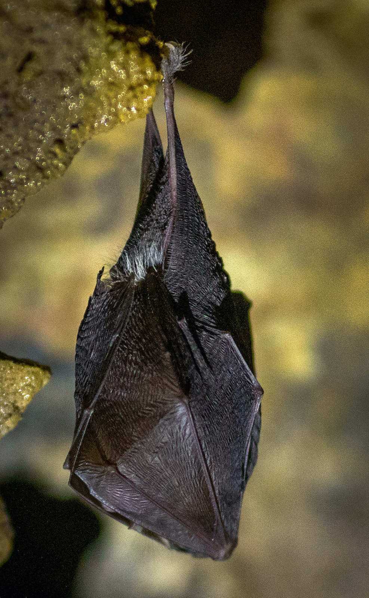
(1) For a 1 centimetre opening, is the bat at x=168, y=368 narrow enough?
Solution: No
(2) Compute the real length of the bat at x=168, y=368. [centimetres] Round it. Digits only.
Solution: 7
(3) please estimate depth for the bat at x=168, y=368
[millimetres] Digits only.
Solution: 74
